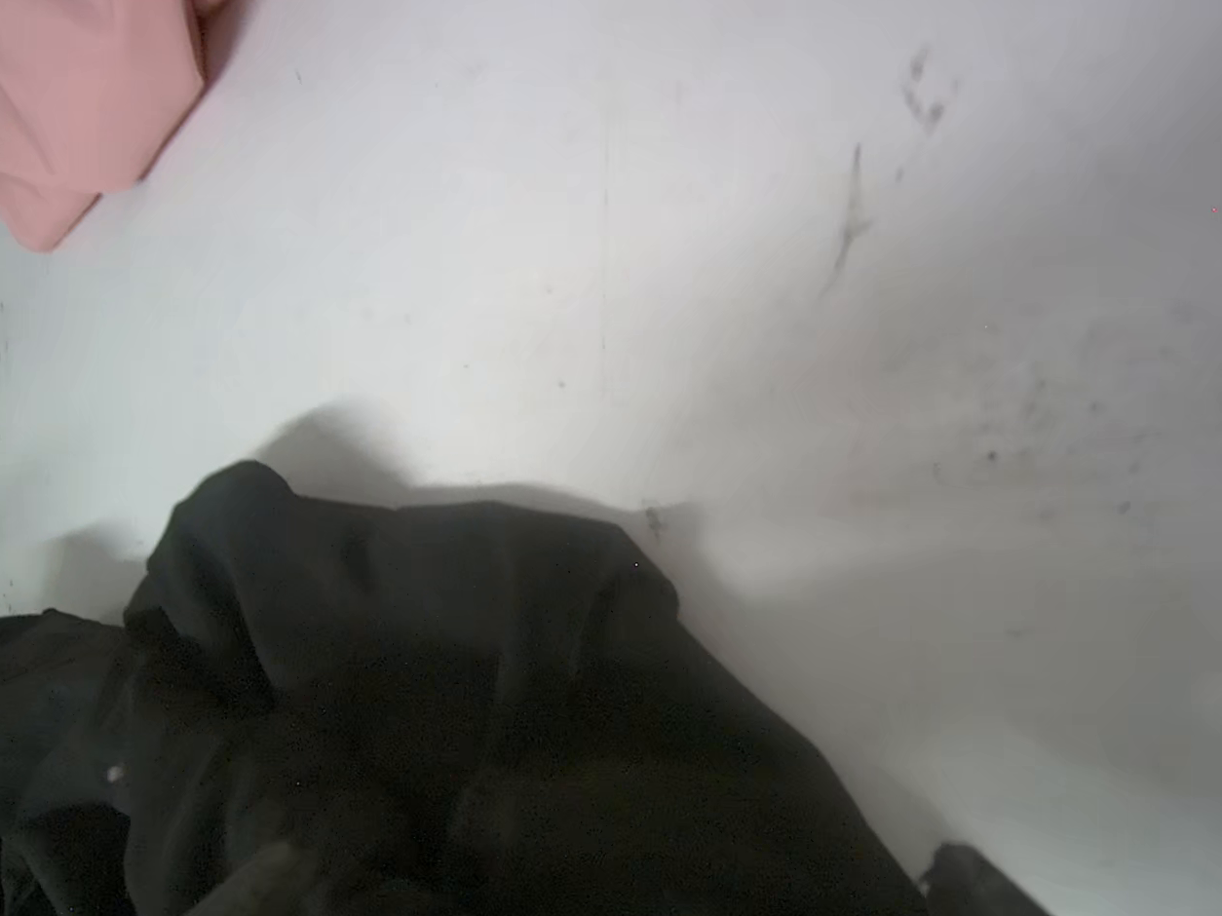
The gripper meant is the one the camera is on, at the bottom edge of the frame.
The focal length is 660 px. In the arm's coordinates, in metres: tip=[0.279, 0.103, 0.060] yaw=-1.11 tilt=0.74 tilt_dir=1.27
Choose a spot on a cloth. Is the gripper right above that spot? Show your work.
Cloth: at (426, 697)
Where the gripper would land: (738, 765)
Offset right in the image: about -0.084 m
Offset up in the image: about 0.004 m
Image right, in the arm's axes = (cos(yaw), sin(yaw)) = (cos(-1.11), sin(-1.11)) = (0.445, -0.896)
Image up, in the arm's axes = (-sin(yaw), cos(yaw)) = (0.896, 0.445)
Move = offset right * image right + offset up * image up = -0.084 * (0.445, -0.896) + 0.004 * (0.896, 0.445) = (-0.034, 0.077) m
New position = tip + move = (0.279, 0.103) + (-0.034, 0.077) = (0.245, 0.180) m
Distance to move = sqrt((-0.034)^2 + 0.077^2) = 0.084 m
Lined up (within 0.02 m)? 0.084 >= 0.02, so no
